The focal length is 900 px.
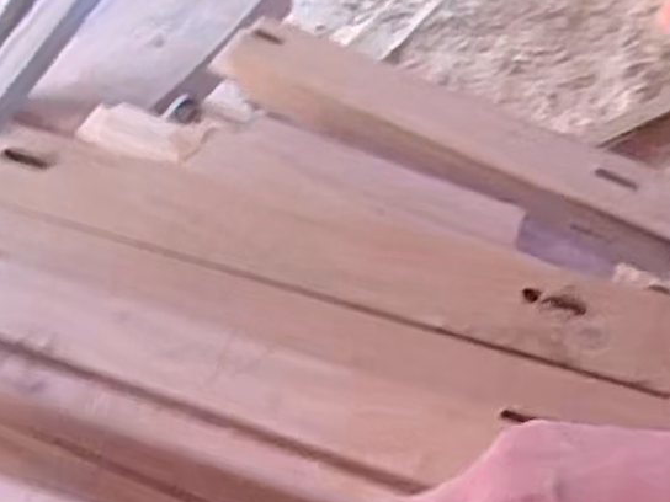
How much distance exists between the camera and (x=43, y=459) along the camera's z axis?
1.566 ft

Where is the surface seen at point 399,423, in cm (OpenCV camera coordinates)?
(3.0, 8.0, 41.8)

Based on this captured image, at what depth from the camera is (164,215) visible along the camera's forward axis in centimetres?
54.9

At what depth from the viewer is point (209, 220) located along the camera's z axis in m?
0.548

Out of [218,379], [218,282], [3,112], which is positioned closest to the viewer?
[218,379]

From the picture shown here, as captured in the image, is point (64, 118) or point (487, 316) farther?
point (64, 118)

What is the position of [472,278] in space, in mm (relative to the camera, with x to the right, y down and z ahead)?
(79, 16, 521)

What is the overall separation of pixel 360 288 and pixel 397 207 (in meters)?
0.229

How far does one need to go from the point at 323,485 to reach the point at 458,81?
1.690 metres

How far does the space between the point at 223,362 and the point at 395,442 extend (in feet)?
0.299

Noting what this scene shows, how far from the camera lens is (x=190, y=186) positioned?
0.563m

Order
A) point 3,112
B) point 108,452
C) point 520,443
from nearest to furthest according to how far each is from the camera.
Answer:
point 520,443 → point 108,452 → point 3,112

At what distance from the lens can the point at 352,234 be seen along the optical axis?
542mm

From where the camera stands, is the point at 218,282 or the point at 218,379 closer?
the point at 218,379

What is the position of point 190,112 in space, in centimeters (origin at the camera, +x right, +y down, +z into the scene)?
(-16.2, -15.5, 100.3)

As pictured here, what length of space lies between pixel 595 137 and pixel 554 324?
4.705 ft

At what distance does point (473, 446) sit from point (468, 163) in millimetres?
388

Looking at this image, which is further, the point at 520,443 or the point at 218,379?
the point at 218,379

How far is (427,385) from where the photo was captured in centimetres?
49.1

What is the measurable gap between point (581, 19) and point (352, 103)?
146.8cm

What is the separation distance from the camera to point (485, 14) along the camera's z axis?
2102mm

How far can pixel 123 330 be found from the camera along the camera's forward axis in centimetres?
44.5

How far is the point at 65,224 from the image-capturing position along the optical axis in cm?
54.8
